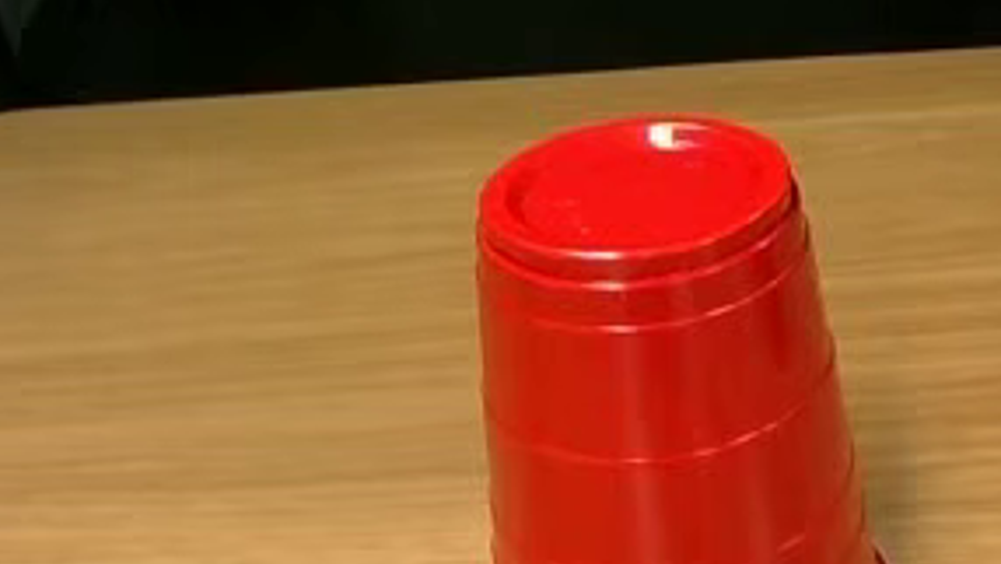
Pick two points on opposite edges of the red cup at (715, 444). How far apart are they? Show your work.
Real size ≈ 7.2 cm
Edge pixels: (491, 452), (847, 440)
Apparent size = √((847 - 491)² + (452 - 440)²) = 356 px
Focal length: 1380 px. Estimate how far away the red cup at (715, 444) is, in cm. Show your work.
Depth = focal length · real size / apparent size = 1380 · 7.2 / 356 = 27.9 cm
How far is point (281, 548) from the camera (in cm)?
35.5
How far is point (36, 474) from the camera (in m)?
0.392
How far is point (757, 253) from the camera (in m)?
0.250
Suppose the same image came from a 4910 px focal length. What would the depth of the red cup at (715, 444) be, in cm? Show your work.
Depth = focal length · real size / apparent size = 4910 · 7.2 / 356 = 99.3 cm
